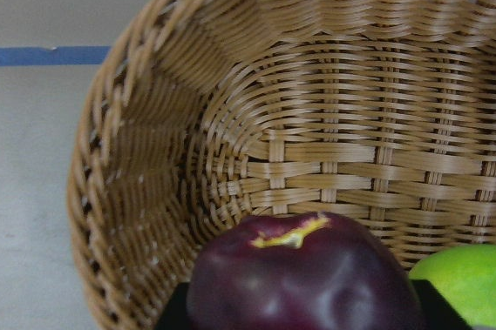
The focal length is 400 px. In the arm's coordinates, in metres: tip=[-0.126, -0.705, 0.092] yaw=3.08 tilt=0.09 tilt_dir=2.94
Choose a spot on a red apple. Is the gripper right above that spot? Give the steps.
Red apple: pixel (301, 286)
Spot straight below the gripper: (280, 231)
Gap right in the picture: about -0.005 m (measured parallel to the ground, though from here the point appears right of the landing spot)
Gap up in the picture: about 0.022 m (measured parallel to the ground, though from here the point appears below the landing spot)
Picture right, in the arm's axes = (cos(yaw), sin(yaw)) = (cos(3.08), sin(3.08)) = (-0.998, 0.062)
Picture up, in the arm's axes = (-sin(yaw), cos(yaw)) = (-0.062, -0.998)
Move = gap right * picture right + gap up * picture up = -0.005 * (-0.998, 0.062) + 0.022 * (-0.062, -0.998) = (0.004, -0.022) m
Target = tip + move = (-0.126, -0.705) + (0.004, -0.022) = (-0.122, -0.727) m
Distance to move = sqrt(0.004^2 + (-0.022)^2) = 0.022 m
Lined up (within 0.02 m)? 0.022 >= 0.02, so no
